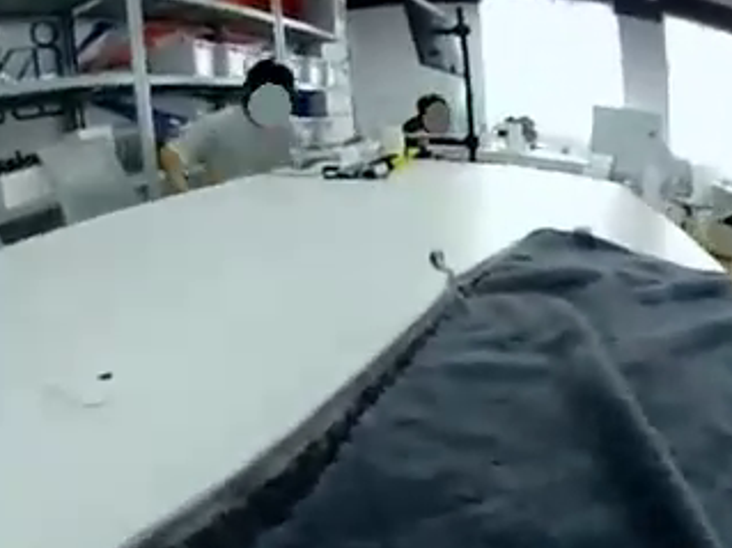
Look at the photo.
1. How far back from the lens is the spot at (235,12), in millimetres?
about 3047 mm
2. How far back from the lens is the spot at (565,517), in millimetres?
about 171 mm
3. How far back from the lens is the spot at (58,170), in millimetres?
about 1469 mm
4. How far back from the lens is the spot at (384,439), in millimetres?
about 219 mm
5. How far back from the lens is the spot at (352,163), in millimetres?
about 1299 mm
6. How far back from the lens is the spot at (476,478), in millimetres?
about 193 mm
